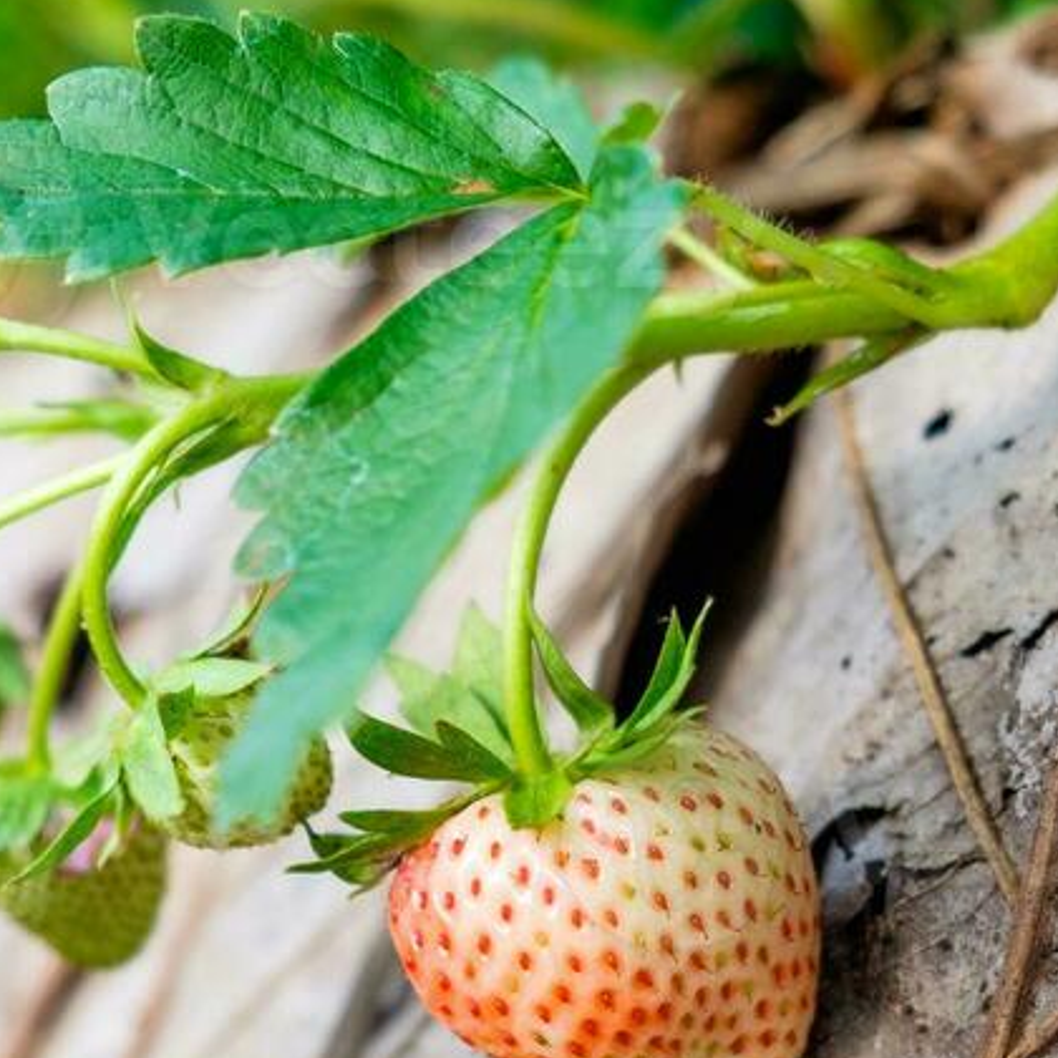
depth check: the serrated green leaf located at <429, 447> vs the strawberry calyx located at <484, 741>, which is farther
strawberry calyx
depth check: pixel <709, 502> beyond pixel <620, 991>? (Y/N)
Y
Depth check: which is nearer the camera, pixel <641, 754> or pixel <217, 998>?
pixel <641, 754>
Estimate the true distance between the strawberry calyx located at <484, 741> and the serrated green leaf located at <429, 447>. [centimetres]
4.1
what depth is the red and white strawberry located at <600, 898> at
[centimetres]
23.0
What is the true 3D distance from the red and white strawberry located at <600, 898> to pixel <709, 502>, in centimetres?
6.8
